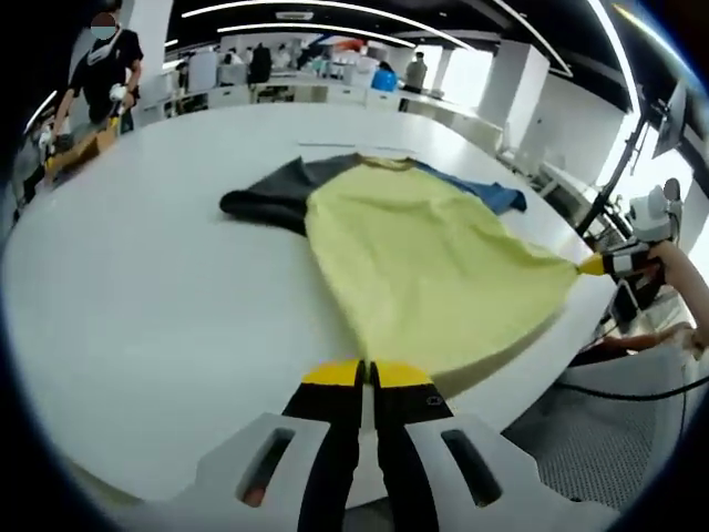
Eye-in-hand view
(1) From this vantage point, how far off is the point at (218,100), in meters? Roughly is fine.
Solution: 1.43 meters
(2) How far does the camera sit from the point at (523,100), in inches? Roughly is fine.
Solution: 107 inches
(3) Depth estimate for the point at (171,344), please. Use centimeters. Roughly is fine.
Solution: 14 centimeters
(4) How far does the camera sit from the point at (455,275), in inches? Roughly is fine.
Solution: 10 inches
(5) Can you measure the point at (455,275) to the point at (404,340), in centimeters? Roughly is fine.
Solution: 11 centimeters
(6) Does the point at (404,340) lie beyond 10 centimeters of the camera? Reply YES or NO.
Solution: YES
